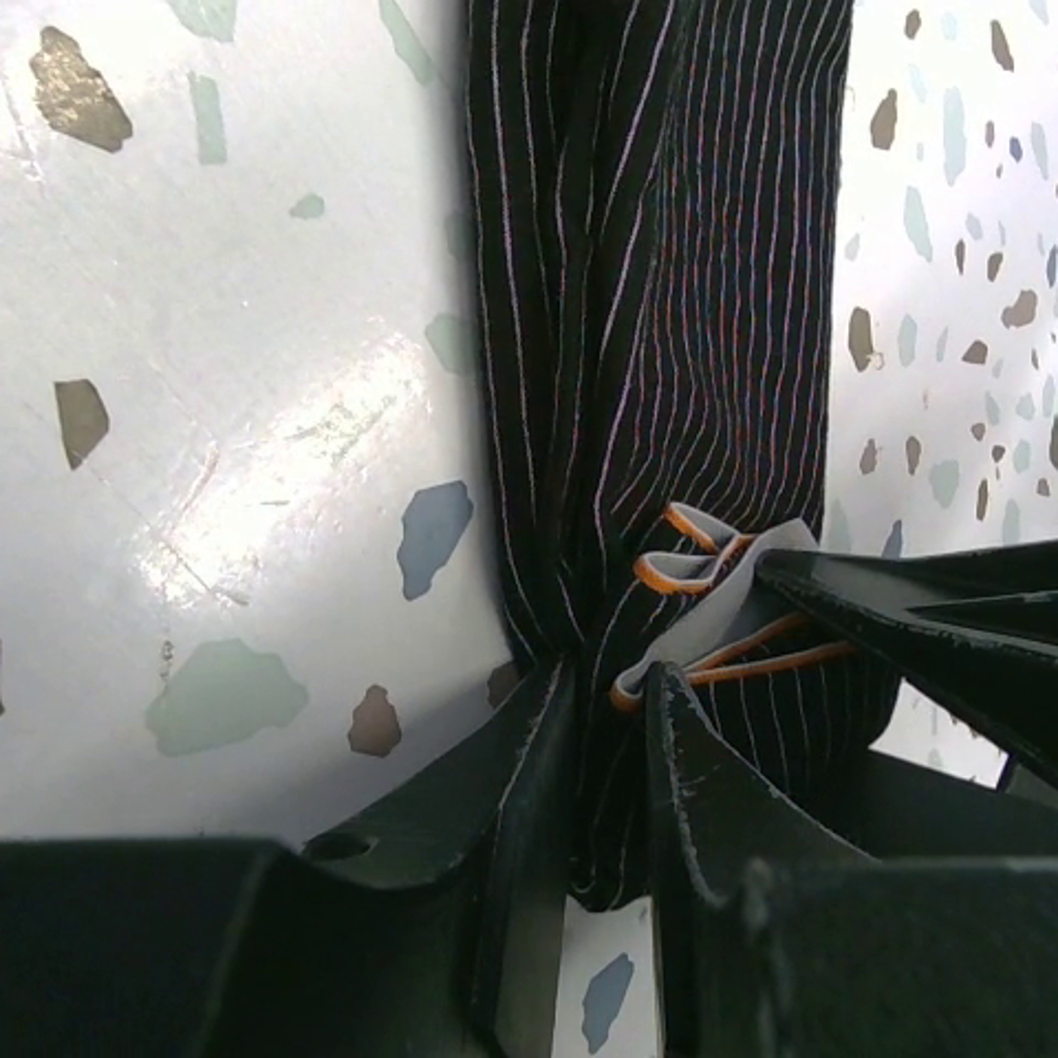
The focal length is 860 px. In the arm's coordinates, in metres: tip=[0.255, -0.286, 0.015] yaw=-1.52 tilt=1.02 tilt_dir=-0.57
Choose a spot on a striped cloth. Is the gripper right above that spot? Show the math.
Striped cloth: pixel (655, 137)
Where the gripper would land: (610, 677)
Error right in the image ≈ 0.002 m
Error up in the image ≈ 0.089 m
Image right, in the arm's axes = (cos(yaw), sin(yaw)) = (cos(-1.52), sin(-1.52)) = (0.051, -0.999)
Image up, in the arm's axes = (-sin(yaw), cos(yaw)) = (0.999, 0.051)
Move = error right × image right + error up × image up = 0.002 × (0.051, -0.999) + 0.089 × (0.999, 0.051) = (0.089, 0.003) m
New position = tip + move = (0.255, -0.286) + (0.089, 0.003) = (0.344, -0.283) m
Distance to move = √(0.089² + 0.003²) = 0.089 m
Lined up (within 0.02 m)? 0.089 ≥ 0.02, so no
